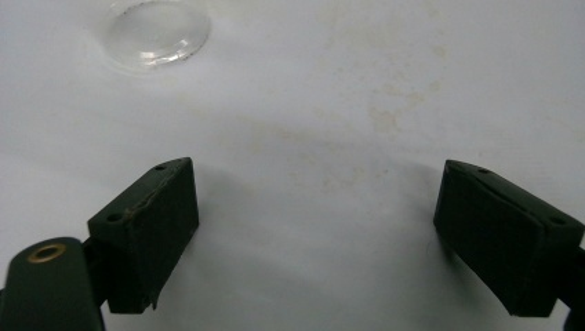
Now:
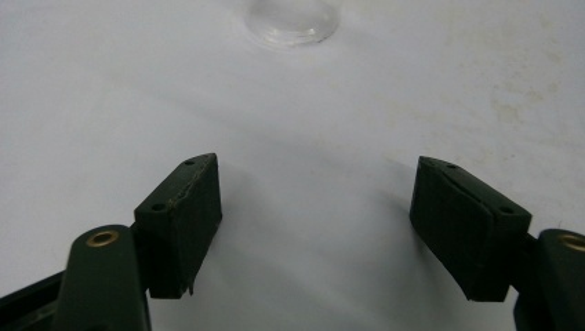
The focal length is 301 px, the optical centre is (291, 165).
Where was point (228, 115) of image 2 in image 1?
[71, 160]
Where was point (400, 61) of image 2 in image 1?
[274, 72]
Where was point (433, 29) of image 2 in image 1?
[314, 30]
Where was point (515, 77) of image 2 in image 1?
[397, 78]
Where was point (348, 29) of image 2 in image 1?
[219, 40]
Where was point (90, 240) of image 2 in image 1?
on the gripper
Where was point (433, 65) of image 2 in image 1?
[310, 73]
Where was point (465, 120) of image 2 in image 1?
[338, 135]
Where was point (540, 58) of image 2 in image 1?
[424, 53]
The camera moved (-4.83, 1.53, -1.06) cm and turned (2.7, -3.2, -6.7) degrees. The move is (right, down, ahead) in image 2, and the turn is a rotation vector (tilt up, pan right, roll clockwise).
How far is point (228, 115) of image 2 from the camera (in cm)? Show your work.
Same point in image 1: (71, 160)
Lens distortion: small
Without the rotation = (71, 160) rotated by (-2.7, 3.2, 6.7) degrees = (97, 150)
Parallax in x = 97 − 228 = -131 px
Pixels from centre = 97 − 291 = -194 px
Depth = (focal length × move right − pixels from centre × move ahead) / parallax = (301 × (-4.83) − (-194) × (-1.06)) / (-131) = (-1453.83 − 205.64) / (-131) = -1659.47 / (-131) = 12.7 cm
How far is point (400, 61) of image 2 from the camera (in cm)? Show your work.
Same point in image 1: (274, 72)
Lens distortion: small
Without the rotation = (274, 72) rotated by (-2.7, 3.2, 6.7) degrees = (301, 87)
Parallax in x = 301 − 400 = -99 px
Pixels from centre = 301 − 291 = 10 px
Depth = (focal length × move right − pixels from centre × move ahead) / parallax = (301 × (-4.83) − 10 × (-1.06)) / (-99) = (-1453.83 − (-10.6)) / (-99) = -1443.23 / (-99) = 14.6 cm
